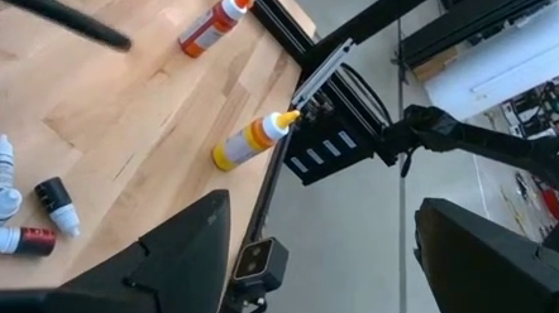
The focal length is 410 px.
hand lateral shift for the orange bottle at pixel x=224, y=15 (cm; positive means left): +8.8
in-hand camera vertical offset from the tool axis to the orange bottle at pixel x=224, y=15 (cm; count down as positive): -3.0
